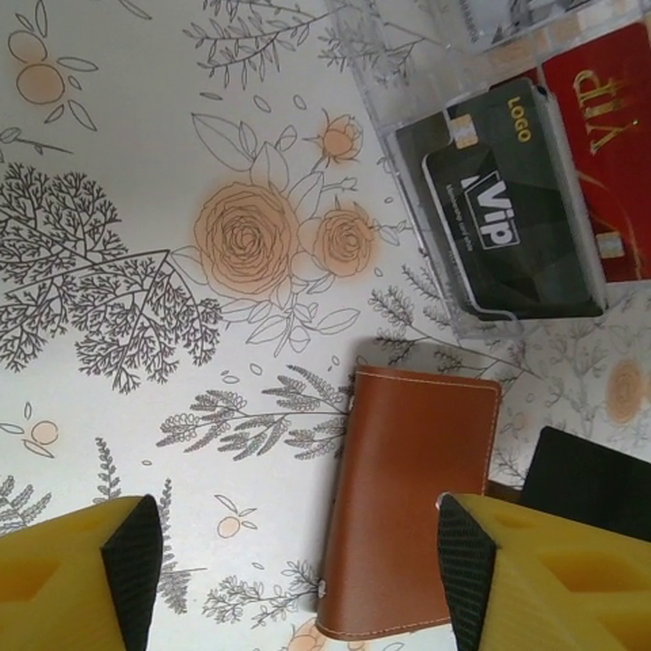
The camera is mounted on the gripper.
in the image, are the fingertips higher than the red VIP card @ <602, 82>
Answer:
No.
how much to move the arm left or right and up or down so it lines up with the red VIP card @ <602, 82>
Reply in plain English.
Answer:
Translate 10.5 cm to the right and 6.9 cm up.
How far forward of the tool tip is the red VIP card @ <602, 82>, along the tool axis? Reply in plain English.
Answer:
12.9 cm ahead.
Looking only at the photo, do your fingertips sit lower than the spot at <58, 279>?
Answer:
Yes.
